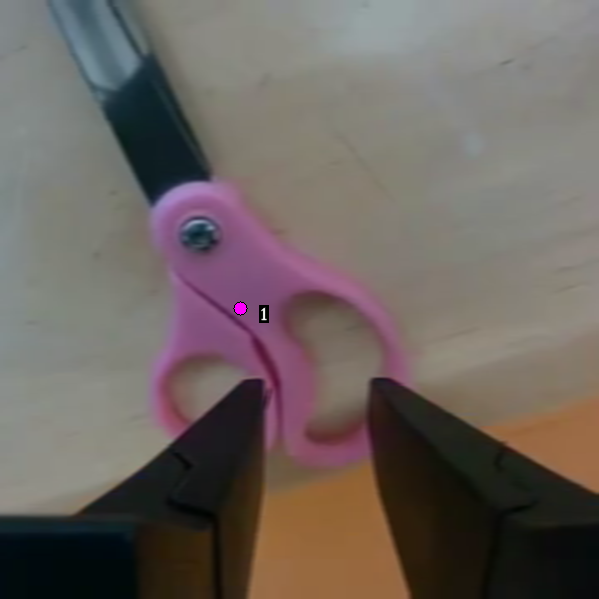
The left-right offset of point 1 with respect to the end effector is 16mm left.
